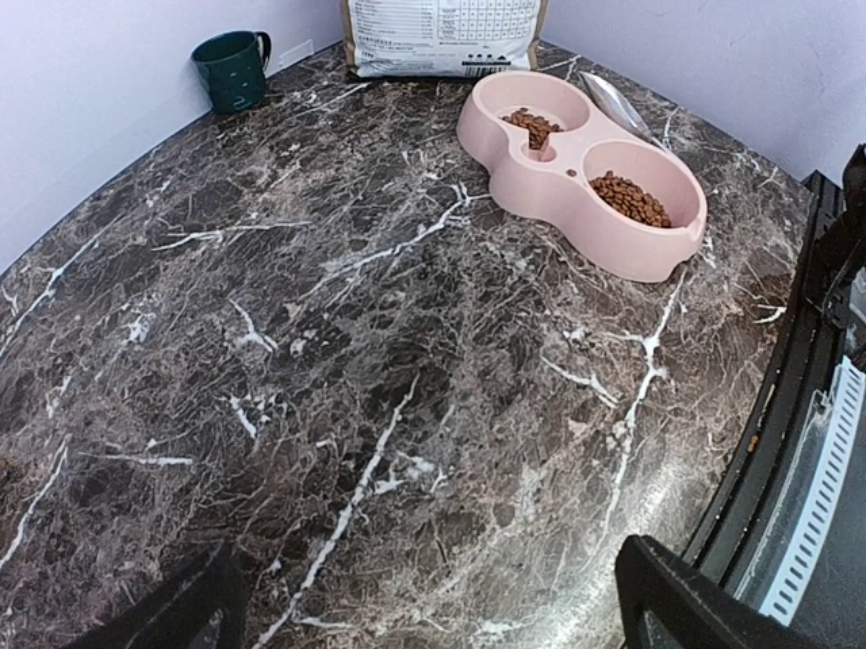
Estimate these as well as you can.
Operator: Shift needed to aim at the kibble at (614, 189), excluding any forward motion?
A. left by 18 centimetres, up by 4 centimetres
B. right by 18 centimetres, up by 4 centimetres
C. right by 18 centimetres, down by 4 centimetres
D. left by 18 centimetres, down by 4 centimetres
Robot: B. right by 18 centimetres, up by 4 centimetres
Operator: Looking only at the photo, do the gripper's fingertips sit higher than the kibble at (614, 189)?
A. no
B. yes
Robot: A. no
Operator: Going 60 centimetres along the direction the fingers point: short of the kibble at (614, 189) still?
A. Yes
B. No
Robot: B. No
